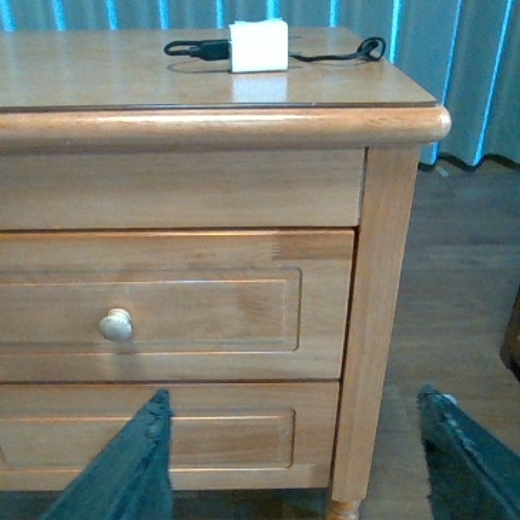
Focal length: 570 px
[INFO] the white charger block at (260, 44) approach depth from fingertips: 41 cm
[INFO] the drawer at (0, 308) horizontal offset from tool tip: Left 20 cm
[INFO] forward distance from the gripper tips along the tool axis to the drawer at (0, 308): 31 cm
